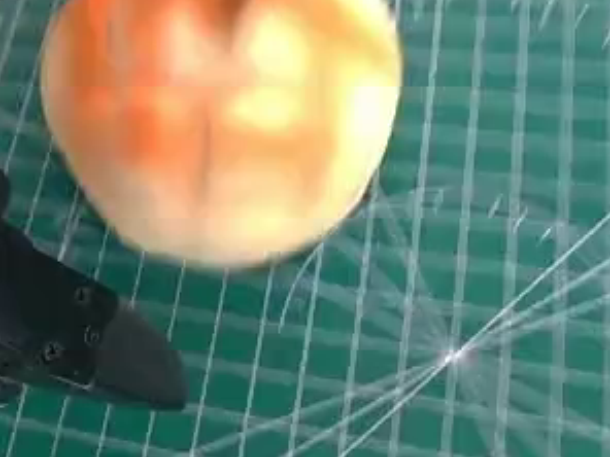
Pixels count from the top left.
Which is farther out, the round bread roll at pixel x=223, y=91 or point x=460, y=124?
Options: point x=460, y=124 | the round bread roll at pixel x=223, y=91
point x=460, y=124
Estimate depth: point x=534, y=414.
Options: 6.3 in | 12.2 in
6.3 in
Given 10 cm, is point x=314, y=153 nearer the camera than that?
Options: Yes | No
No
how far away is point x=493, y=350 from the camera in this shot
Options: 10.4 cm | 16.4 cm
16.4 cm
